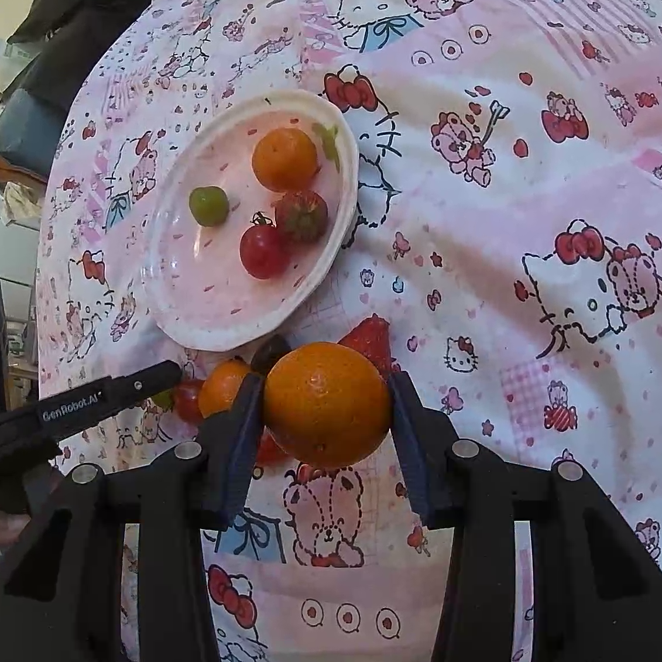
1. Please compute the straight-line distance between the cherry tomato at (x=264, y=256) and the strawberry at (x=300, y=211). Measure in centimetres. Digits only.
3.6
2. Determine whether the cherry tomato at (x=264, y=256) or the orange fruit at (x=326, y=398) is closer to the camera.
orange fruit
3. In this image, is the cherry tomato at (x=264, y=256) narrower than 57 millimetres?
yes
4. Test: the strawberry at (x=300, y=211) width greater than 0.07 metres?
no
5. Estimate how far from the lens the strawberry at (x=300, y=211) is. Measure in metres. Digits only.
0.200
